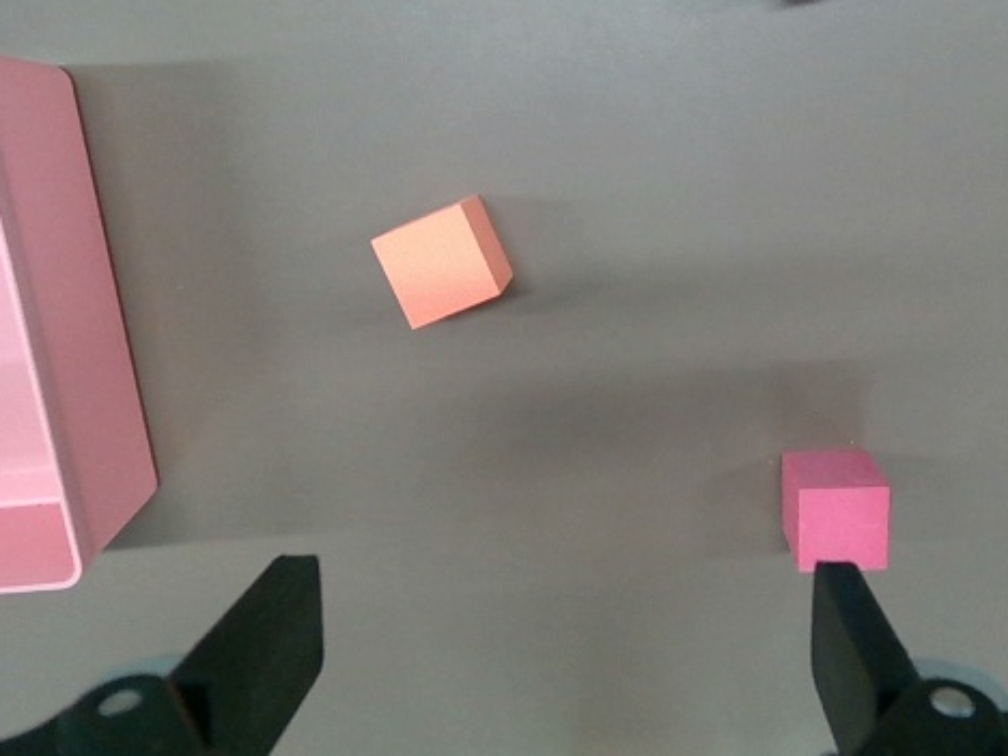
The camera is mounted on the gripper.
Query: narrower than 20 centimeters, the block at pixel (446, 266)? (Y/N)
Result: Y
